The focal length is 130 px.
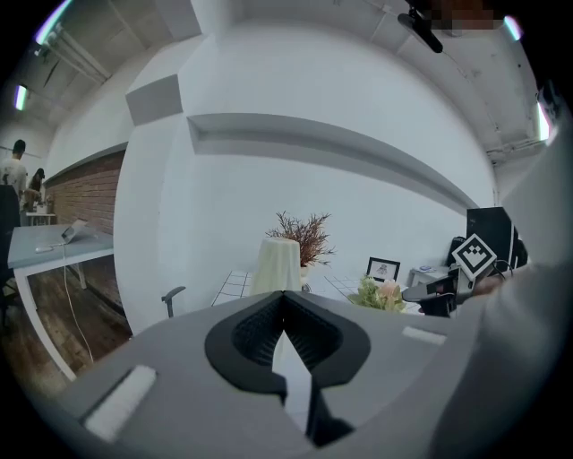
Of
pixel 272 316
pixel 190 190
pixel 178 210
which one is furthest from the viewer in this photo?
pixel 190 190

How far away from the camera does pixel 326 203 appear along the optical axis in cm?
71.0

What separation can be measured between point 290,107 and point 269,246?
2.284 ft

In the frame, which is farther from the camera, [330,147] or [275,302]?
[330,147]

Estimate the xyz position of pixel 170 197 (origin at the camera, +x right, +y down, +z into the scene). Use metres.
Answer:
(-0.535, -0.138, 0.517)

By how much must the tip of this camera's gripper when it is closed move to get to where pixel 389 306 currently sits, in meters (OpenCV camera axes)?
(0.264, 0.152, 0.156)

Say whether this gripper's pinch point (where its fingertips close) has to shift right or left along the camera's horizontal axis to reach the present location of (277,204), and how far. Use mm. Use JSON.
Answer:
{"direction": "left", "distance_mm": 46}

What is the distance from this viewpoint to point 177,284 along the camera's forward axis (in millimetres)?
586

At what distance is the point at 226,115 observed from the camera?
0.513 meters

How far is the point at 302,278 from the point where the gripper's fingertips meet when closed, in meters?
0.397

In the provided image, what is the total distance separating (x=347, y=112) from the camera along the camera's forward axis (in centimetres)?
53.9

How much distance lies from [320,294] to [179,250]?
71.7 cm

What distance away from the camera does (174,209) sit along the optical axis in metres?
0.551

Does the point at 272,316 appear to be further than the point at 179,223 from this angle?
No

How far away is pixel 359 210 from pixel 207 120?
97.5cm

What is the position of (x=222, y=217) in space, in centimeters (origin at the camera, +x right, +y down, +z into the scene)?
(-32.5, -5.0, 67.0)

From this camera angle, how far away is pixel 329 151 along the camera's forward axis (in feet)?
2.299

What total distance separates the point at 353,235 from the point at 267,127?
2.504ft

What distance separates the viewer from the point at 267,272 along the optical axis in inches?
5.96

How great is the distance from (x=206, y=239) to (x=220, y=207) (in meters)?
0.192

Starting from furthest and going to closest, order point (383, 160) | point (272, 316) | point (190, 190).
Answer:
1. point (383, 160)
2. point (190, 190)
3. point (272, 316)

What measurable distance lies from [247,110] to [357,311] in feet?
2.521

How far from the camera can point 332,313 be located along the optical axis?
0.070 m

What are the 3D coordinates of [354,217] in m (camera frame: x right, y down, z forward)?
(0.408, -0.055, 0.726)

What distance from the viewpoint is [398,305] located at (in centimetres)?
26.1

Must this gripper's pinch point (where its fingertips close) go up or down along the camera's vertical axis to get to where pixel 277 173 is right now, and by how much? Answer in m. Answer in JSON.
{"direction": "up", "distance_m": 0.336}
